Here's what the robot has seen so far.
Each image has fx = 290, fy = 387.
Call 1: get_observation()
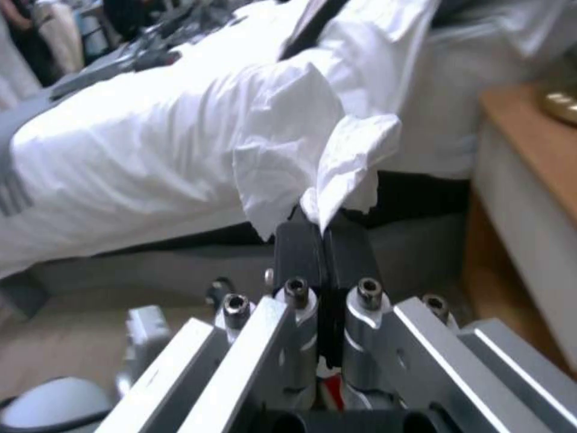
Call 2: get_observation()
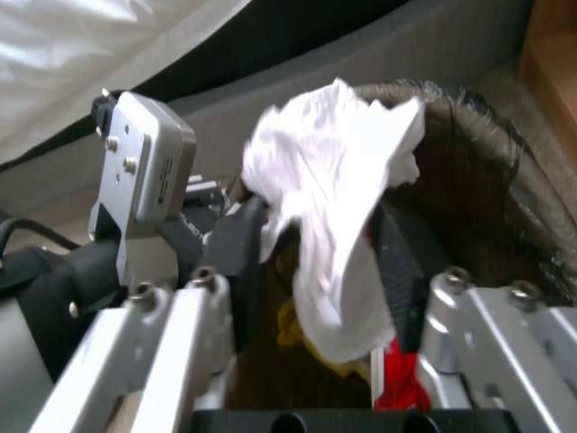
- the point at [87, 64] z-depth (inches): 19.5
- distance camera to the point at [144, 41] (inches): 18.4
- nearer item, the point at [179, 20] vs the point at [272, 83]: point at [179, 20]
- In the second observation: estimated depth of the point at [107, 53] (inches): 18.9
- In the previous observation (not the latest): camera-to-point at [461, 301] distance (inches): 30.0
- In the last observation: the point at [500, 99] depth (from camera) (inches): 20.1
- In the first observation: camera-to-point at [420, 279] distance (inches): 32.4
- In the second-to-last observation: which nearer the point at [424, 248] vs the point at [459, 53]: point at [459, 53]
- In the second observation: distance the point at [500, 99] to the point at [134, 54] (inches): 25.0
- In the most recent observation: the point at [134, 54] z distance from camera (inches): 19.0
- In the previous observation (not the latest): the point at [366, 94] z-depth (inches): 21.7
